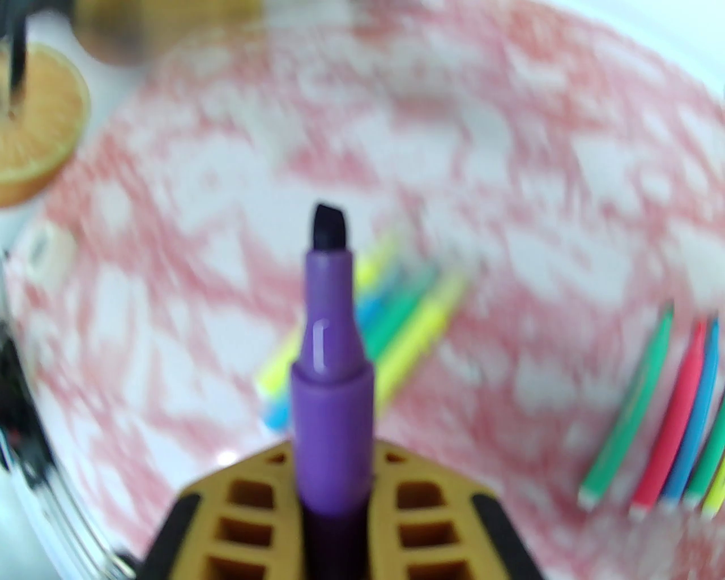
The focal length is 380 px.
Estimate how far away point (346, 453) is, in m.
0.056
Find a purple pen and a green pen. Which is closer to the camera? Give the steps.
Purple pen: pixel (333, 377), depth ≈ 5.4 cm
Green pen: pixel (602, 472), depth ≈ 12.9 cm
Depths: 5.4 < 12.9
Closer to the camera: purple pen
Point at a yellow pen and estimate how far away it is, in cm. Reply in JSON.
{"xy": [426, 325], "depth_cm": 18.9}
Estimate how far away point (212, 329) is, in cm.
24.0
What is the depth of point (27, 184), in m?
0.436
